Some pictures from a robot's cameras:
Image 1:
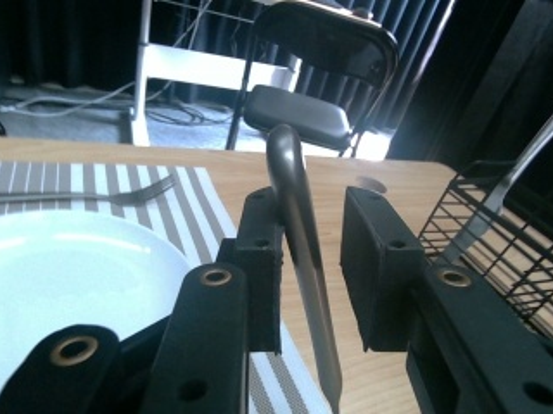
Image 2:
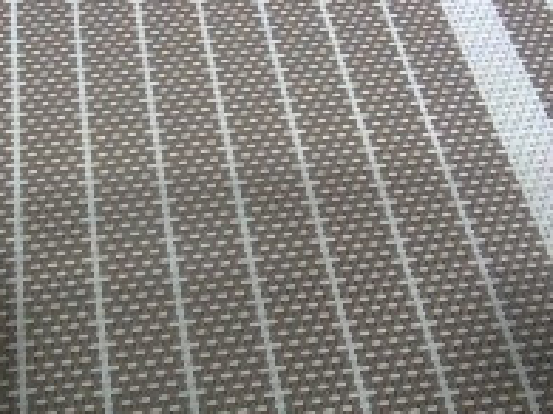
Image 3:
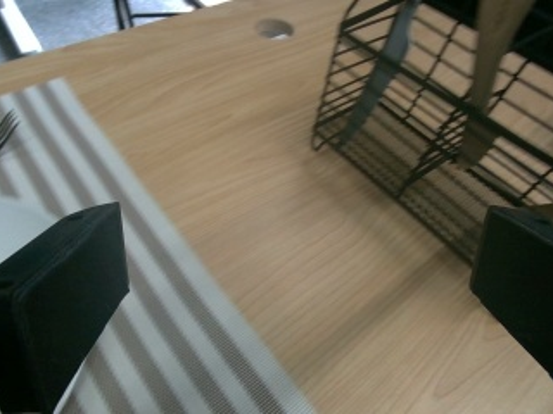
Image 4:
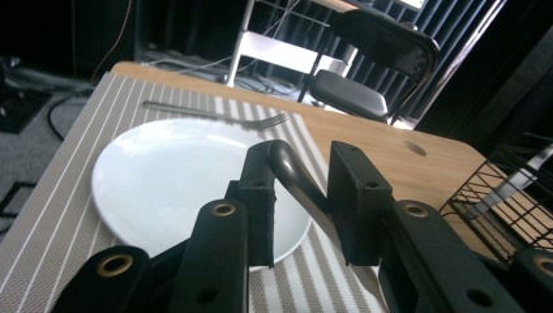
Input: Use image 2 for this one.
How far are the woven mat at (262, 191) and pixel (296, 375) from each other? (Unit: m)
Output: ~0.03 meters.
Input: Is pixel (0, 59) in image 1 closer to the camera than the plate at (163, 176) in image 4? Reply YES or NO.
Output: NO.
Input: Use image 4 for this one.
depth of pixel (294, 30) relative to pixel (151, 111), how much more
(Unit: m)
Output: ~1.61 meters.
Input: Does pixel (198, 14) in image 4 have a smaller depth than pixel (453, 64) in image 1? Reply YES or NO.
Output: NO.
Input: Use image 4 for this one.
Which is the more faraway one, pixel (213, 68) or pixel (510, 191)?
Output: Pixel (213, 68).
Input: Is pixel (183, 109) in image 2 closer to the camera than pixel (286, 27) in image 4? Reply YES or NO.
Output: YES.
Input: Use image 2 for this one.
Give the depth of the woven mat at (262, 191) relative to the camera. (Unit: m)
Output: ~0.11 meters.
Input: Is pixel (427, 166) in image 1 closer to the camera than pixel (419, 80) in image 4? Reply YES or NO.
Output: YES.
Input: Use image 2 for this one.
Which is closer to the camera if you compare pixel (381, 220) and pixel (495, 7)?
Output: Pixel (381, 220).
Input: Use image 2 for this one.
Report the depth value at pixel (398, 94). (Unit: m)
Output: ~0.12 meters.
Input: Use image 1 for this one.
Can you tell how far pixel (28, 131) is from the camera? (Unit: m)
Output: ~1.58 meters.
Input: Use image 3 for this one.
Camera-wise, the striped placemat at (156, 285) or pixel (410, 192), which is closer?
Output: The striped placemat at (156, 285).
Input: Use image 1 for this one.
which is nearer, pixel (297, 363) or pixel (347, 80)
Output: Pixel (297, 363).
